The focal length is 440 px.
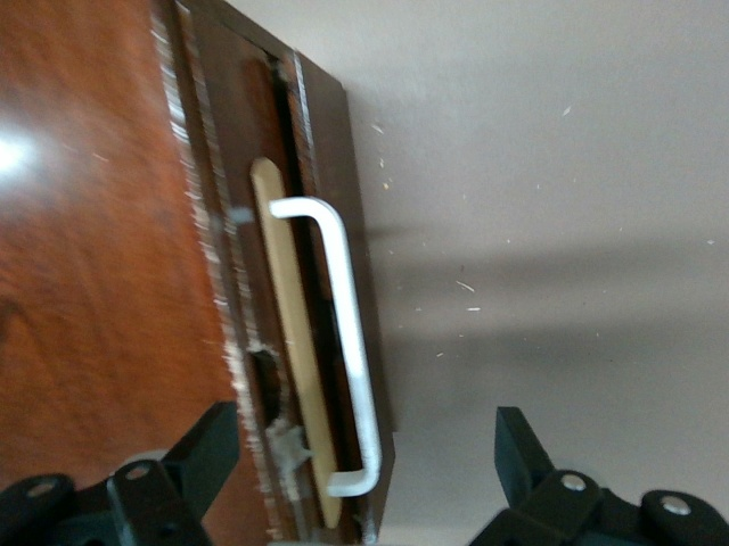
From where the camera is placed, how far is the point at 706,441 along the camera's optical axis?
35.9cm

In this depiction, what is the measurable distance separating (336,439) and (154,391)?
11.3cm

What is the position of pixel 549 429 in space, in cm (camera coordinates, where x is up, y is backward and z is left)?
(-13.2, -38.1, -15.8)

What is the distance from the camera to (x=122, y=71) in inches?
6.11

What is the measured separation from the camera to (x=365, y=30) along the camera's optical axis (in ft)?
1.08

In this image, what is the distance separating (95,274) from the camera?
17.8 cm

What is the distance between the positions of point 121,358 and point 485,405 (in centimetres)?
29.9

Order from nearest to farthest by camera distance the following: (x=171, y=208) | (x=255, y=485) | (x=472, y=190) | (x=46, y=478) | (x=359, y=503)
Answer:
(x=46, y=478) < (x=171, y=208) < (x=255, y=485) < (x=359, y=503) < (x=472, y=190)

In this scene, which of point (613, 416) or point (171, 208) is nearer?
point (171, 208)

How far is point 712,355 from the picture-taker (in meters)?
0.34

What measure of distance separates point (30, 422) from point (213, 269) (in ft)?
0.42

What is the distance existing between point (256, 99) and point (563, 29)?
232 mm

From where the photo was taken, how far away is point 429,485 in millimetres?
416

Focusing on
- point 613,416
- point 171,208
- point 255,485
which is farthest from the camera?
point 613,416

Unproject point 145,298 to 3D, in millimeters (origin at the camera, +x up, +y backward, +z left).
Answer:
(-8, -177, 90)

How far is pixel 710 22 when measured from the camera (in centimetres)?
29.1

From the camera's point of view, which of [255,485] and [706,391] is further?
[706,391]

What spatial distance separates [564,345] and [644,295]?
0.07 meters

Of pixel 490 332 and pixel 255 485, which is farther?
pixel 490 332

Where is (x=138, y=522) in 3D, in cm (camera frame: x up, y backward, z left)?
(-4.9, -8.8, 4.6)

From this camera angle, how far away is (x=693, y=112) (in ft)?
1.00

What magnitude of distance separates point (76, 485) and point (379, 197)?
268 millimetres

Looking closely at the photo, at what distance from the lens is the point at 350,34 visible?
333 millimetres
